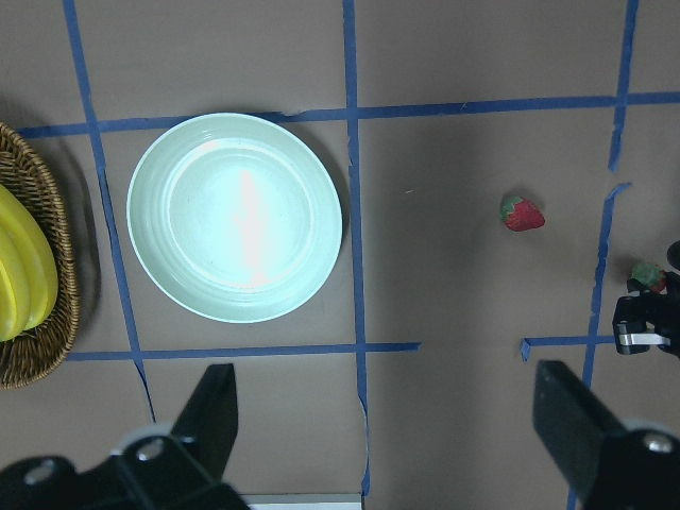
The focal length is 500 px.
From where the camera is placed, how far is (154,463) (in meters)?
0.094

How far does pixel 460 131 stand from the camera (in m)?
0.448

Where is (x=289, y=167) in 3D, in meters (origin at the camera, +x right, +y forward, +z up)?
(-0.054, 0.452, 0.078)

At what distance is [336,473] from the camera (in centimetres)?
57.1

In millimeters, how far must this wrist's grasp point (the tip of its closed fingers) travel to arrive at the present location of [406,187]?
325

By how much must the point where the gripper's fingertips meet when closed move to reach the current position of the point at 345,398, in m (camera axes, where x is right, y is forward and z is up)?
(-0.015, 0.380, -0.120)

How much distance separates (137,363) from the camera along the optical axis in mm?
530

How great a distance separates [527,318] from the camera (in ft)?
1.660

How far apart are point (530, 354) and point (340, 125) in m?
0.304

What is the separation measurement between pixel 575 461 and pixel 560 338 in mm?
427

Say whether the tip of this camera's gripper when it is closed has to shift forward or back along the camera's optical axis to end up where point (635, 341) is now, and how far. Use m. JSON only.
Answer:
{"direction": "forward", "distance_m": 0.230}

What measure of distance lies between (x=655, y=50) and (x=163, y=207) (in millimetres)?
458

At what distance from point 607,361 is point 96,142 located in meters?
0.550

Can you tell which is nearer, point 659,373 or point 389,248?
point 389,248

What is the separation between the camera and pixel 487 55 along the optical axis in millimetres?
428

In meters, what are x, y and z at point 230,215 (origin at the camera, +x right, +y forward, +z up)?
(-0.112, 0.471, 0.036)

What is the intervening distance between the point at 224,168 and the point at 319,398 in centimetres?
26.3

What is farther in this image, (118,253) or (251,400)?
(251,400)

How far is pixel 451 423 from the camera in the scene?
547 millimetres

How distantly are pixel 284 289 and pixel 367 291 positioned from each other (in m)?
0.082

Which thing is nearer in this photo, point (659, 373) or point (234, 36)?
point (234, 36)

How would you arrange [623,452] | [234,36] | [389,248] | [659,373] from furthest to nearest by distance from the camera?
[659,373]
[389,248]
[234,36]
[623,452]

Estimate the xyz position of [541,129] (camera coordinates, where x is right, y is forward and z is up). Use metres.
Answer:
(0.173, 0.447, 0.111)

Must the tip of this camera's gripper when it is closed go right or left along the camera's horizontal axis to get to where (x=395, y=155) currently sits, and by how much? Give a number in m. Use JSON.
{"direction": "right", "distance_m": 0.032}

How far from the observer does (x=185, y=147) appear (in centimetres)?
44.5

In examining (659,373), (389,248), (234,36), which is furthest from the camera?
(659,373)

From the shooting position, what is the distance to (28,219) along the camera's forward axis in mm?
442
